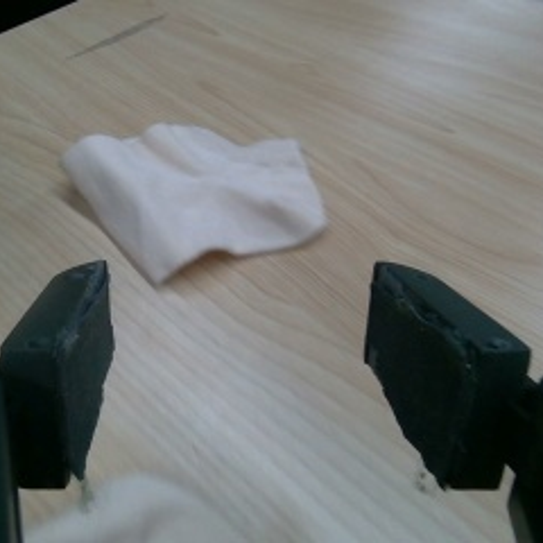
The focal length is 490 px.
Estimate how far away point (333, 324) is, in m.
0.199
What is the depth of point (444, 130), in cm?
27.4
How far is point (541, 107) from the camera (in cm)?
28.3
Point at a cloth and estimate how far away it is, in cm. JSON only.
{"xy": [188, 195], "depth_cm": 23.0}
